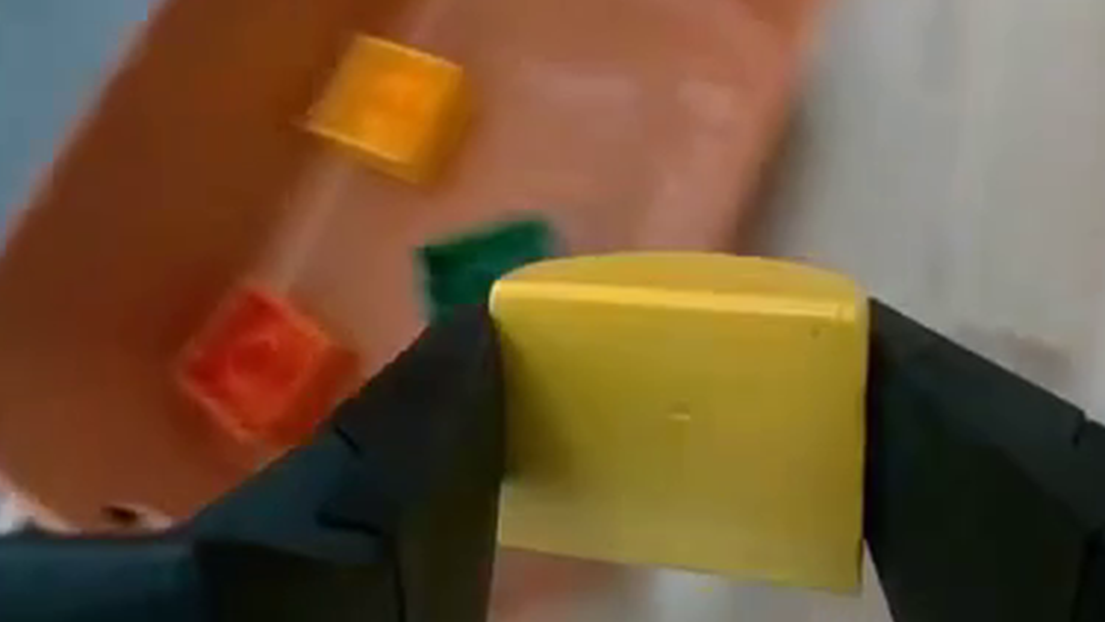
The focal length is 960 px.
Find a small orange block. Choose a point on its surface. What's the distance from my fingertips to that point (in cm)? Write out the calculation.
Where the fingertips would meet: pixel (669, 349), depth ~ 11.0 cm
Small orange block: pixel (390, 110), depth ~ 26.2 cm
Ahead = object depth - fingertip depth = 26.2 - 11.0 = 15.2 cm
Right of the fingertips ~ -6.2 cm
Down from the fingertips ~ -3.9 cm
Total distance = sqrt(ahead**2 + right**2 + down**2) = sqrt(15.2**2 + (-6.2)**2 + (-3.9)**2) = 16.9 cm
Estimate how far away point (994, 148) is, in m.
0.25
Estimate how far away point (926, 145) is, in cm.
25.4
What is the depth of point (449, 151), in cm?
27.3
